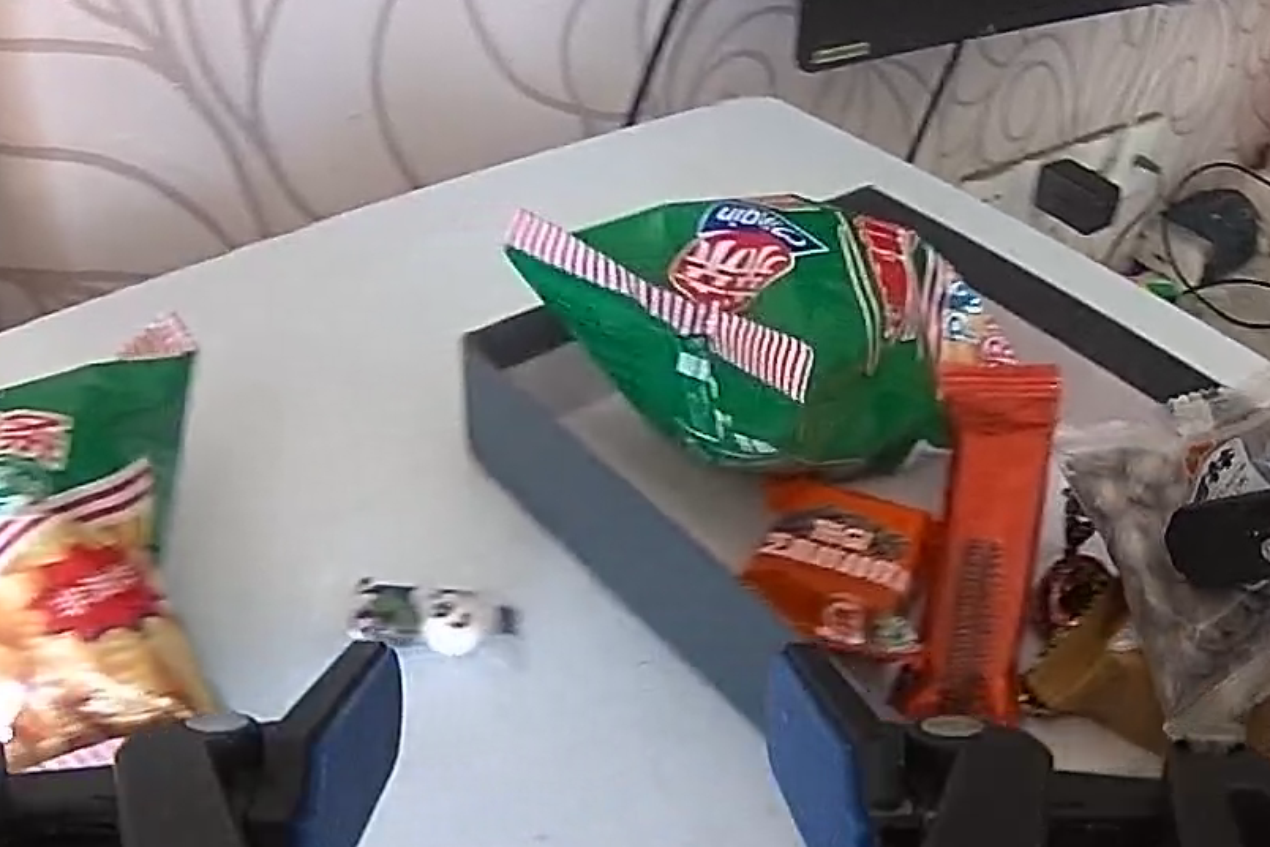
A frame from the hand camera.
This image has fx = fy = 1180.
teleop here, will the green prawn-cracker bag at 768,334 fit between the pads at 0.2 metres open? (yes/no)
Yes

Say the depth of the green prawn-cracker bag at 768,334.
0.271 metres

